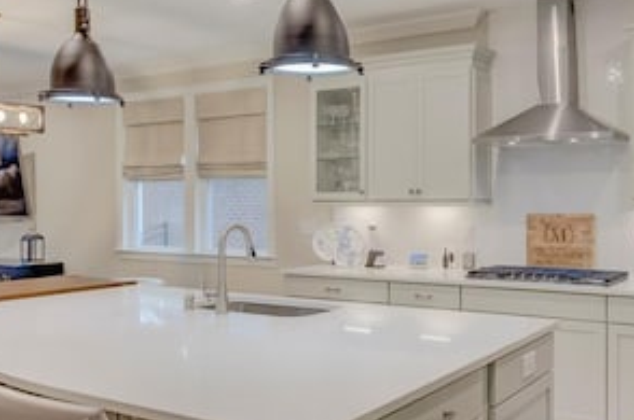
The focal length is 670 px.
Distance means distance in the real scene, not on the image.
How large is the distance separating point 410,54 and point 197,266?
287 cm

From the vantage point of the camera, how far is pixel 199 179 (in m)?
6.34

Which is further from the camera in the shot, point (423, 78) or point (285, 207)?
point (285, 207)

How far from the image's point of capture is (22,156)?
27.0ft

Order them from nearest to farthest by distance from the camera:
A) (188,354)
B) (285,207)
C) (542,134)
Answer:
1. (188,354)
2. (542,134)
3. (285,207)

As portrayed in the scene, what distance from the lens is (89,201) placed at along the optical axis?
7.37 meters

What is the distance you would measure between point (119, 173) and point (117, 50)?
4.11ft

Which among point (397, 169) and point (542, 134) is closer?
point (542, 134)

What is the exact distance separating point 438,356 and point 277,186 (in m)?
3.91

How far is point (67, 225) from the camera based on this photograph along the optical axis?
767 centimetres

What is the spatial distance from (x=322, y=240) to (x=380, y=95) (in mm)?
1247

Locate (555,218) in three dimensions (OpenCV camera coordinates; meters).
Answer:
(1.59, 0.06, 4.26)

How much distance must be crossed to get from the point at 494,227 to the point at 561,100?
1011mm

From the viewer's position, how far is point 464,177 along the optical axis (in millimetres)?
4415

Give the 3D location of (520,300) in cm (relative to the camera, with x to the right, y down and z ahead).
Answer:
(121, 54, 382)

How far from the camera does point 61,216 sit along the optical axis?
25.5ft

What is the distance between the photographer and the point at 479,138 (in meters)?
4.15

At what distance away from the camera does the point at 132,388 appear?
1.80m

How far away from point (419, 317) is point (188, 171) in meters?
4.06

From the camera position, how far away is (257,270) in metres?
5.93

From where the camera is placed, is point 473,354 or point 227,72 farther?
point 227,72

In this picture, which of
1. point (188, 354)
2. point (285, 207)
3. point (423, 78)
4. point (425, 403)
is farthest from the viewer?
point (285, 207)

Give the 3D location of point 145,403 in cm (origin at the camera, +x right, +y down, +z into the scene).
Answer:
(-39, 45, 167)
